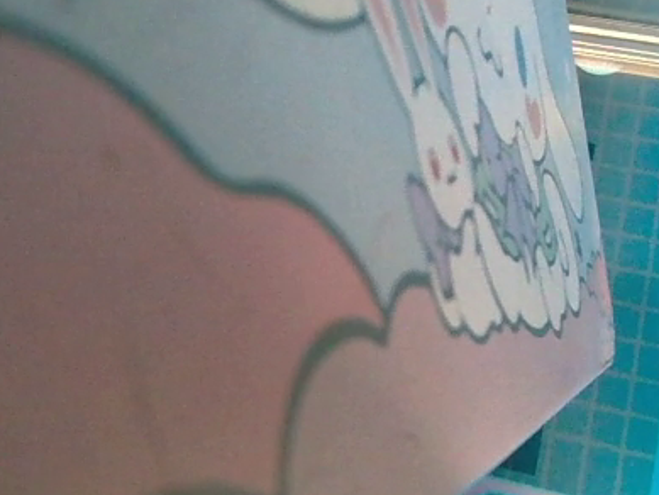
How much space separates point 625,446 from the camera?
2.169 ft

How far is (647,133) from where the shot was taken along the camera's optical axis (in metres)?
0.756

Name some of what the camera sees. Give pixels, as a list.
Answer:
- tin (121, 234)

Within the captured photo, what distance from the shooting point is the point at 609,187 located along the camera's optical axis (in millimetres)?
741

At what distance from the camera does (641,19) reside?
0.745m

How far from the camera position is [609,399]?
0.676 metres

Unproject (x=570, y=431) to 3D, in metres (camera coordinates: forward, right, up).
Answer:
(0.668, 0.243, -0.187)

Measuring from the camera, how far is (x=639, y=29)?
0.750m

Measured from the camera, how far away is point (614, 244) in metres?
0.722

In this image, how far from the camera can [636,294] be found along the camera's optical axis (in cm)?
70.6

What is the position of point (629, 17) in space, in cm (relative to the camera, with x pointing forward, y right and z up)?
(74.9, 32.1, 24.5)
